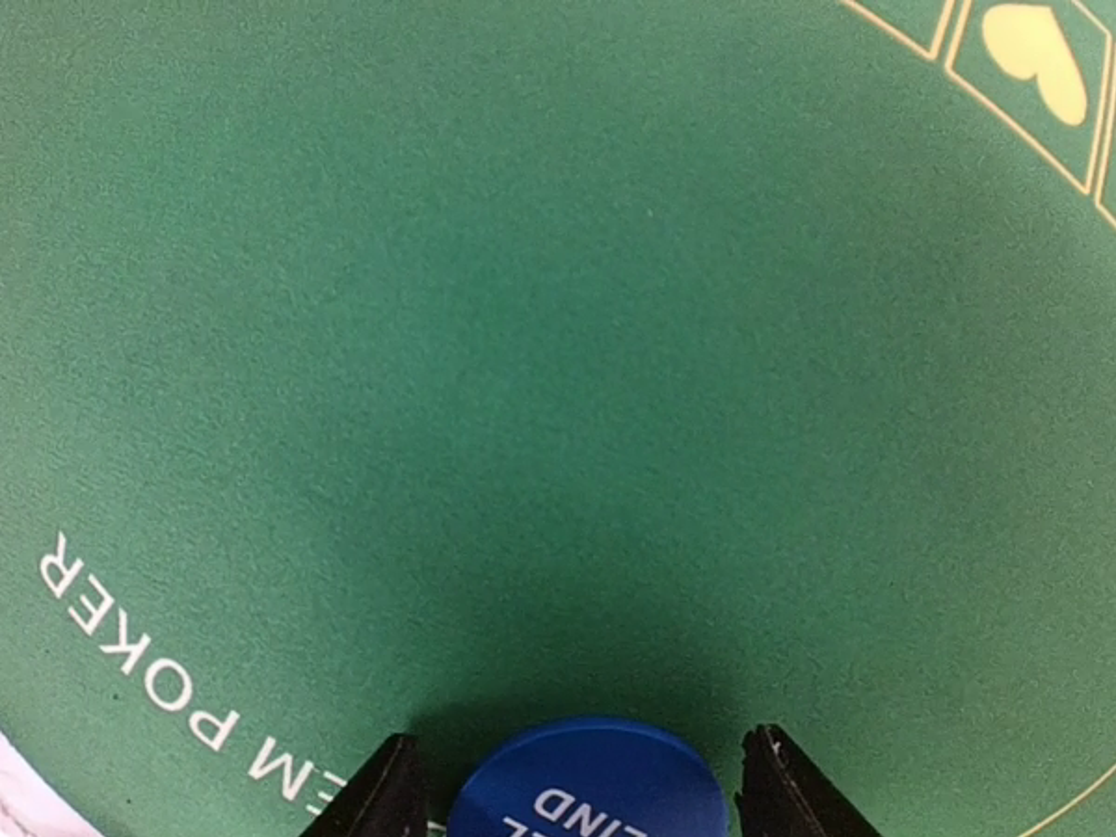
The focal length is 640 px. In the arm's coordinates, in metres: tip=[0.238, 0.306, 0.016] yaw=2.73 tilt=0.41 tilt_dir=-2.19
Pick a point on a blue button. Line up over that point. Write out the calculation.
Blue button: at (584, 804)
Going straight down, the gripper lands at: (586, 766)
Offset right in the picture ≈ -0.001 m
Offset up in the picture ≈ -0.006 m
Picture right, in the arm's axes = (cos(yaw), sin(yaw)) = (cos(2.73), sin(2.73)) = (-0.916, 0.400)
Picture up, in the arm's axes = (-sin(yaw), cos(yaw)) = (-0.400, -0.916)
Move = offset right · picture right + offset up · picture up = -0.001 · (-0.916, 0.400) + (-0.006) · (-0.400, -0.916) = (0.003, 0.005) m
Target = tip + move = (0.238, 0.306) + (0.003, 0.005) = (0.241, 0.311) m
Distance to move = √(0.003² + 0.005²) = 0.006 m
Already lined up (within 0.02 m)? 0.006 < 0.02, so yes
